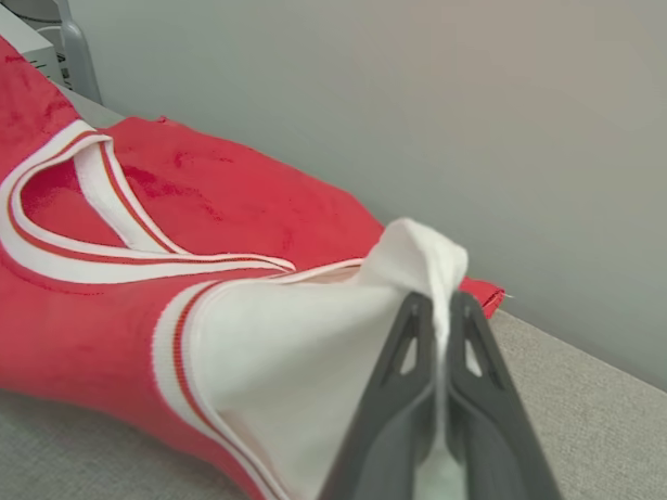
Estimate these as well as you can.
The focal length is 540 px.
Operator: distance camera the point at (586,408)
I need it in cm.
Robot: 27.7
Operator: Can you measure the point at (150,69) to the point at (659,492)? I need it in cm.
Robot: 68.5
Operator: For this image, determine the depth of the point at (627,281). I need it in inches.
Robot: 17.9
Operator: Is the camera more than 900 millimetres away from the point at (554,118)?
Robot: no
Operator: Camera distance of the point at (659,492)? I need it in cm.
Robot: 24.4
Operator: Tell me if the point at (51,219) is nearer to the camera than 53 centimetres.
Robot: yes
